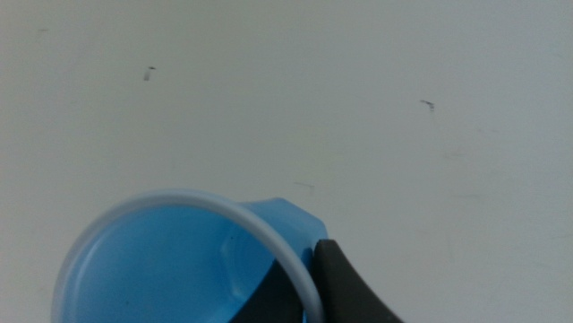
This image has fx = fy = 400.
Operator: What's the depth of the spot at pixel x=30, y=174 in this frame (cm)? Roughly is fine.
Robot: Approximately 35 cm.
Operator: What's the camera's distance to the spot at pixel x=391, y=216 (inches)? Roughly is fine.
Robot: The depth is 11 in.
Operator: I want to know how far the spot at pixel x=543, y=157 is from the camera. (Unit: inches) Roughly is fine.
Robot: Its depth is about 11 in.
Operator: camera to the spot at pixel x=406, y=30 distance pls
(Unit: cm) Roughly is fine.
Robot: Around 29 cm.
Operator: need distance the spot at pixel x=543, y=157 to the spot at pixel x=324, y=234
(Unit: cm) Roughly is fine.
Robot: I'd say 15 cm.
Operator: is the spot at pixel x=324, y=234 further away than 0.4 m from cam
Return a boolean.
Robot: false
